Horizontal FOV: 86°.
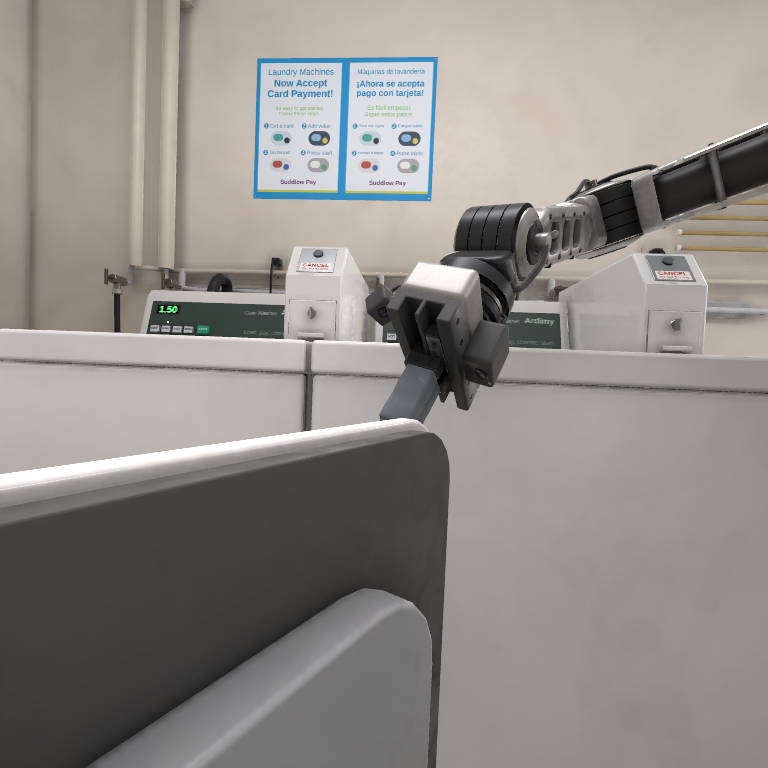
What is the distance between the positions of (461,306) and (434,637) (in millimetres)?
212

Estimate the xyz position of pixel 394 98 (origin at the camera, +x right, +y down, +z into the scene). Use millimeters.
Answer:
(36, -976, 1410)

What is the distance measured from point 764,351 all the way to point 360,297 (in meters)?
1.355

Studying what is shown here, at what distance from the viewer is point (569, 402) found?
0.513 meters

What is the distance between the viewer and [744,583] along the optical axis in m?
0.506

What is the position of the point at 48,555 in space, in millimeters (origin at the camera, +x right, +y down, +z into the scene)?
(-77, 39, 95)

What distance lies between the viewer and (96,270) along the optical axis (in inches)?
59.26

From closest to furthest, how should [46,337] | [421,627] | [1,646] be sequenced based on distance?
1. [1,646]
2. [421,627]
3. [46,337]

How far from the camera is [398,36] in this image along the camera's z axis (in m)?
1.404

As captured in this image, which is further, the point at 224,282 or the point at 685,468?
the point at 224,282

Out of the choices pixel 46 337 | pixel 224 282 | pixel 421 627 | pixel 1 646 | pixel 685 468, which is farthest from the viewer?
pixel 224 282

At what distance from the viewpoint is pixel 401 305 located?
0.882 feet

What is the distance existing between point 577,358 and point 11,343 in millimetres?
747

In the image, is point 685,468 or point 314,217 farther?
point 314,217

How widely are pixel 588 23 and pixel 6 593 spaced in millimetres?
1927

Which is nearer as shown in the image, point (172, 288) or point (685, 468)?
point (685, 468)

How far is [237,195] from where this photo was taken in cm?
146.0

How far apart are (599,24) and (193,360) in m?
1.708

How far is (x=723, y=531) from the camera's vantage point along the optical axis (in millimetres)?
506

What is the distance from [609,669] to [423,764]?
0.442m

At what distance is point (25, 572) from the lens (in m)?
0.091

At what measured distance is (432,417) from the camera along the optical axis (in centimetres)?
52.5

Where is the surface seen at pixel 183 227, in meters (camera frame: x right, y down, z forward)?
(-0.718, -0.561, 1.478)
